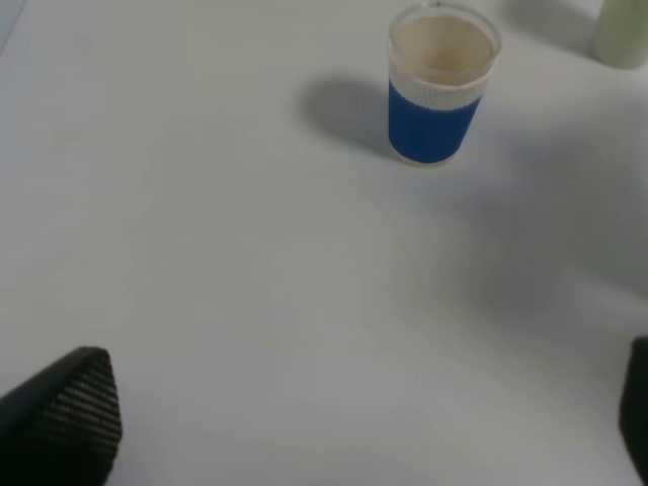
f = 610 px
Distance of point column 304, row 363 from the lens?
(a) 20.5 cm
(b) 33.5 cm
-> b
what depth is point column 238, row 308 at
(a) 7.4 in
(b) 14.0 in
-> b
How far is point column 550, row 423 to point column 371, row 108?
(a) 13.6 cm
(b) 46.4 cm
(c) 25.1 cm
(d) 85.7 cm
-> c
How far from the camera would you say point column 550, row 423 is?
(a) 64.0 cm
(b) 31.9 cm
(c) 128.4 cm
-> b
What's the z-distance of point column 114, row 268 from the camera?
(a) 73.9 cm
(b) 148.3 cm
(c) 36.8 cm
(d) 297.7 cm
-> c
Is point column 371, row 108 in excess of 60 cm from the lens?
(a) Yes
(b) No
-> b
